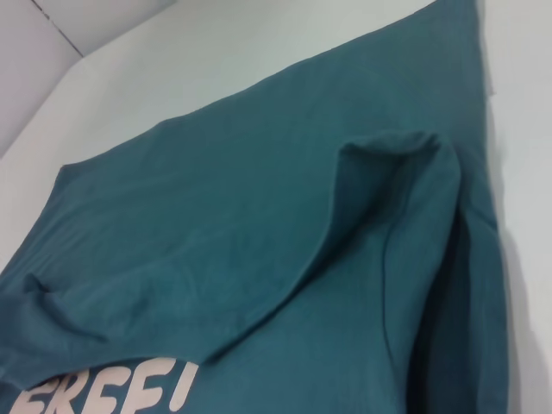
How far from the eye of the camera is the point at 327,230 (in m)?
0.321

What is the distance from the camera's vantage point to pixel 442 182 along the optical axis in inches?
12.39

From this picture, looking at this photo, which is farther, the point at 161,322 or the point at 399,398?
the point at 161,322

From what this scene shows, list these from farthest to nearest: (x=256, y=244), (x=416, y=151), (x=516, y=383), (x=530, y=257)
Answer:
(x=256, y=244) → (x=416, y=151) → (x=530, y=257) → (x=516, y=383)

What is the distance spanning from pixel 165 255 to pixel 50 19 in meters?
0.894

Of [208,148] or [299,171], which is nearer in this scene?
[299,171]

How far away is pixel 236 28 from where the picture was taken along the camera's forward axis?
28.42 inches

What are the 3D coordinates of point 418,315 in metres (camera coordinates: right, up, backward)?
(0.070, -0.054, -0.266)

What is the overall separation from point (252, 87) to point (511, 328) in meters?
0.396

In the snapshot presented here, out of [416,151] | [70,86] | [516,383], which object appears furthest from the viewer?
[70,86]

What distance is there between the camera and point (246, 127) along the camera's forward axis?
51.1 centimetres

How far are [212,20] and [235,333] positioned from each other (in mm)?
613

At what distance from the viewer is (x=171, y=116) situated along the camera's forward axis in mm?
640

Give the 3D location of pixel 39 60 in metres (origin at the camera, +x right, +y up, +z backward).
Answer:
(-0.496, 0.304, -1.083)

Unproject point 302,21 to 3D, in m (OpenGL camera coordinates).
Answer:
(0.025, 0.219, -0.611)

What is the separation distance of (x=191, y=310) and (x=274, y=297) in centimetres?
7.1

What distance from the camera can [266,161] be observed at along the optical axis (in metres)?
0.447

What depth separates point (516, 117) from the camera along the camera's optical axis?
1.065ft

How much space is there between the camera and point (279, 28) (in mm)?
636

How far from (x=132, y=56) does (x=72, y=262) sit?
0.526 metres

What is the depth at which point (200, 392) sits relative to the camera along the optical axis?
12.31 inches

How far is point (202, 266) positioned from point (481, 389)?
22.4 cm

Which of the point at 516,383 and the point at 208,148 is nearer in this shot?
the point at 516,383
